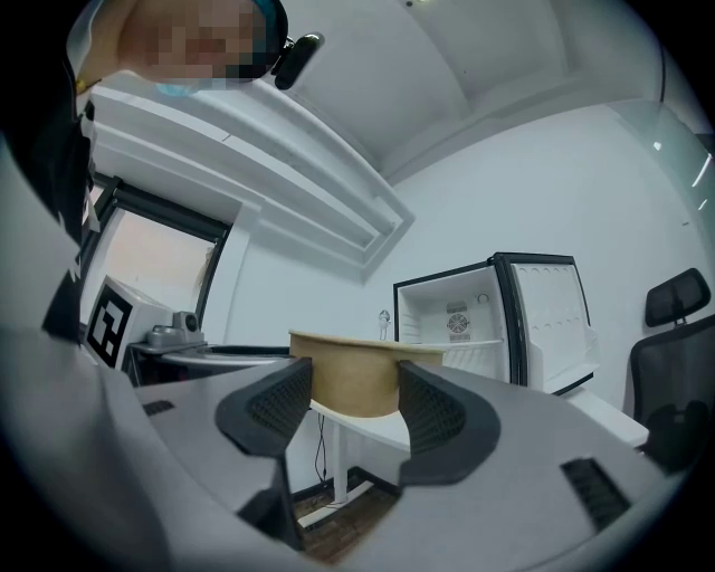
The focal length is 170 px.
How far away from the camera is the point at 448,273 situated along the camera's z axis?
0.575 meters

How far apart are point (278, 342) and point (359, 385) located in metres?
0.888

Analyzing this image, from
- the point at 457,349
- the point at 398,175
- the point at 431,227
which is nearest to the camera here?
the point at 457,349

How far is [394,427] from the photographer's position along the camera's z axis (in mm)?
364

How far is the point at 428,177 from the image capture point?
1217mm

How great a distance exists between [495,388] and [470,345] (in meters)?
0.726

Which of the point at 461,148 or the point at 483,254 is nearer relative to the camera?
the point at 483,254

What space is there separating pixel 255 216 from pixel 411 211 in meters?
1.045

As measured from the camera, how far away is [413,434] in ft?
0.233

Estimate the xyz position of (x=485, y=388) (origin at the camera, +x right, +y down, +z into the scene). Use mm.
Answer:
(50, 42, 51)

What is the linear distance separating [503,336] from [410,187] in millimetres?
1363

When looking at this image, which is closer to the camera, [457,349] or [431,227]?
[457,349]

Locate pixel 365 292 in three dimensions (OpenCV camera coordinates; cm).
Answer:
(6.4, 8.0, 134.8)

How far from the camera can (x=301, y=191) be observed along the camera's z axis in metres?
1.020

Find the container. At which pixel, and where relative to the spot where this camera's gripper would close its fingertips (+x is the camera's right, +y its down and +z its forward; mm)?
[355, 380], offset (6, 3, -19)

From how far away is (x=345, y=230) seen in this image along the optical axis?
4.525 feet

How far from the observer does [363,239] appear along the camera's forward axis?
1493mm

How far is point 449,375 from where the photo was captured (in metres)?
0.065

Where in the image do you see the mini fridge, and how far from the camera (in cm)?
[492, 320], 58.0 cm
